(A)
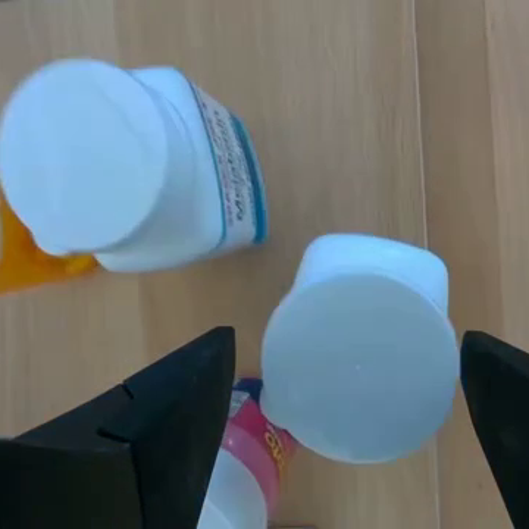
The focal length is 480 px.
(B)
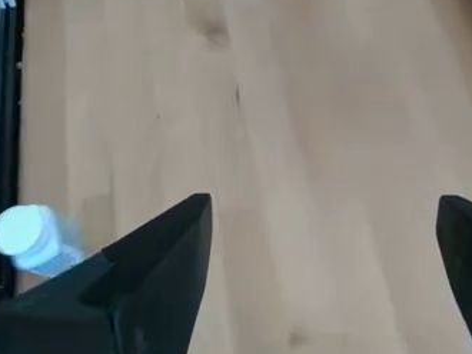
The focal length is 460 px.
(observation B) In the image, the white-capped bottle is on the left.
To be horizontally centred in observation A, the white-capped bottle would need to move left.
